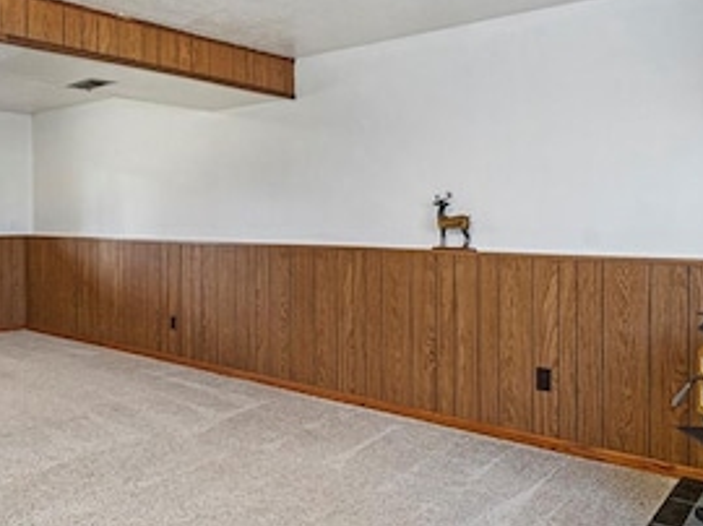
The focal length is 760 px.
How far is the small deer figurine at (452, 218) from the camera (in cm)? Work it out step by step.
Edges: (451, 192), (457, 248)
Physical size: about 32.3 cm
Size in the image = sqrt((457 - 451)^2 + (248 - 192)^2) = 56 px
Distance from the camera = focal length * physical size / size in the image = 760 * 32.3 / 56 = 438.4 cm
